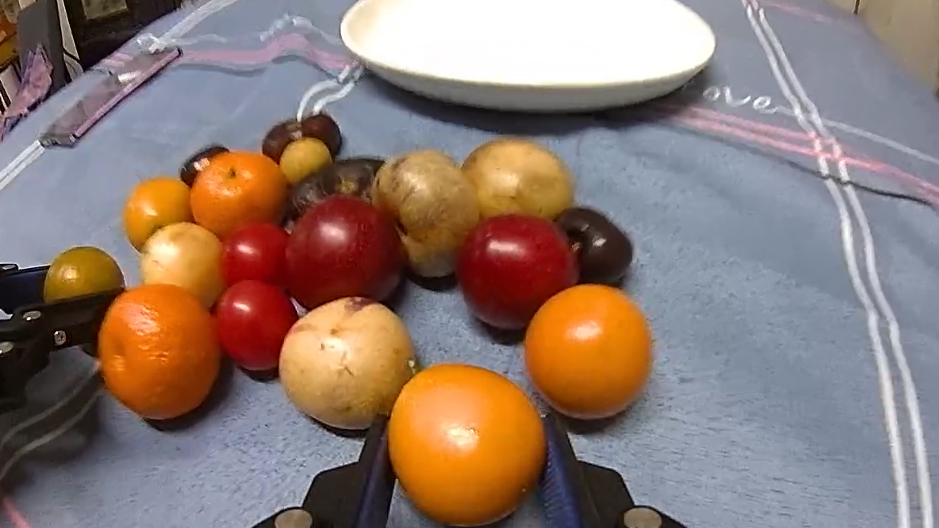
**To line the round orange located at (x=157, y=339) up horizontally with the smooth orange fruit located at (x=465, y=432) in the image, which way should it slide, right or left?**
right

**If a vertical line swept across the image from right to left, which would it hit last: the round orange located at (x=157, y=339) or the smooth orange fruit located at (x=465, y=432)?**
the round orange

